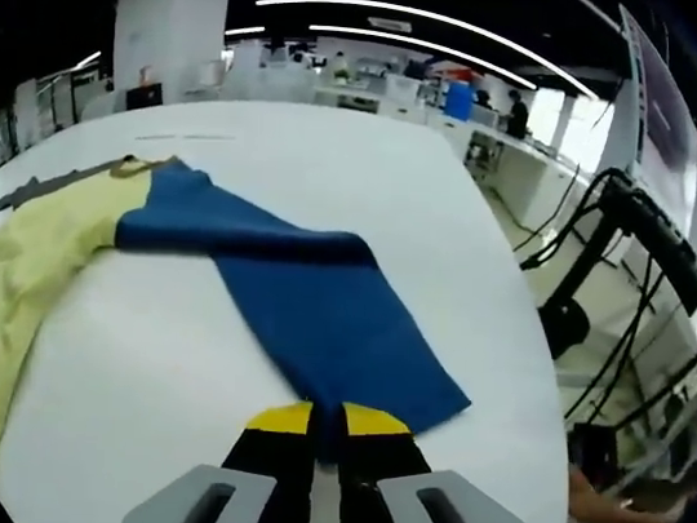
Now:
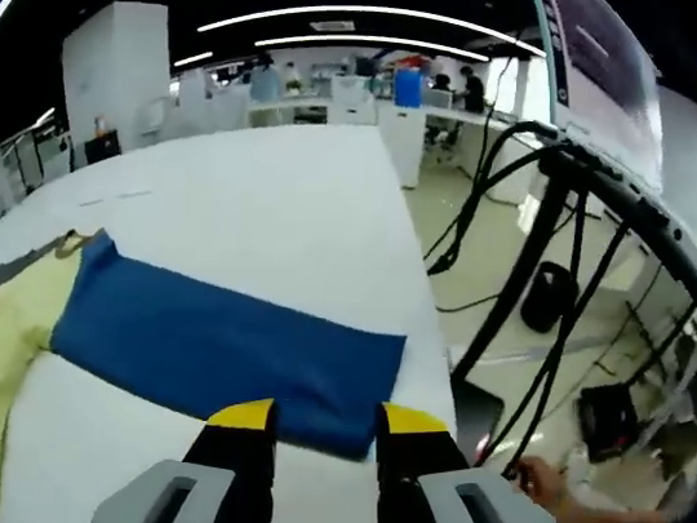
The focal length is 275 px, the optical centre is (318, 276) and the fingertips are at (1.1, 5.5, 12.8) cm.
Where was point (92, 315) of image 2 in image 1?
[170, 230]
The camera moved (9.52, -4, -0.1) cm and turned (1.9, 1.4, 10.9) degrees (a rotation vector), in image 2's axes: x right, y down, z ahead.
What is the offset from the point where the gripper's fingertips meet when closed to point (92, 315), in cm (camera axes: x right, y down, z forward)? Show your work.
In image 1: (170, 230)
Lens distortion: too large to triangulate
Depth by eye ≈ 19.5 cm
Right of the camera ≈ -21.7 cm
Down from the camera ≈ 3.7 cm
Offset = (right, down, depth) - fingertips = (-21.7, 3.7, 19.5) - (1.1, 5.5, 12.8) = (-22.8, -1.8, 6.7) cm
Is that point where the fingertips would close? no
